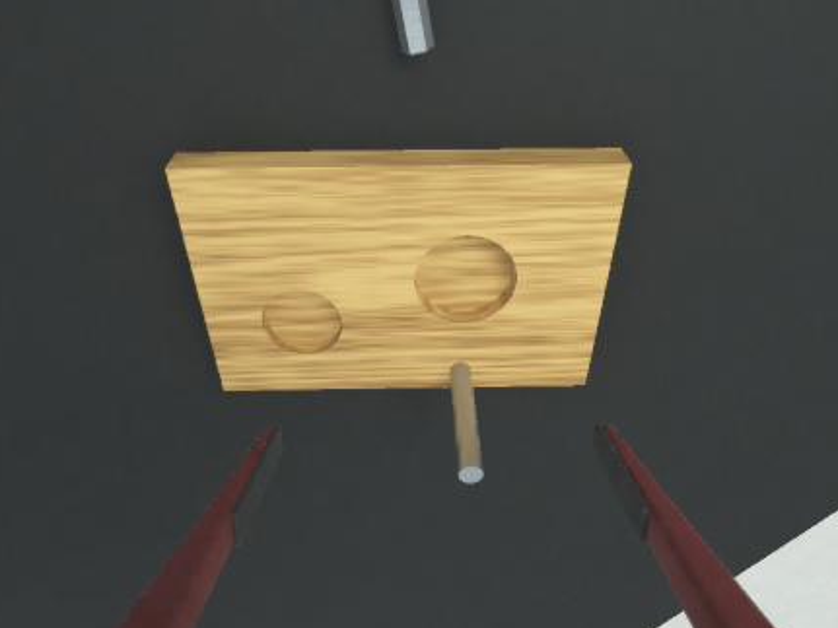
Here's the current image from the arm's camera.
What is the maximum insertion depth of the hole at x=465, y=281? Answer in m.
~0.008 m

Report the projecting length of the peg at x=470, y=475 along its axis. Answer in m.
~0.054 m

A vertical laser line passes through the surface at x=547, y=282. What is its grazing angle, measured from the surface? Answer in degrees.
~90°

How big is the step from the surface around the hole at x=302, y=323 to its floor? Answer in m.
~0.006 m

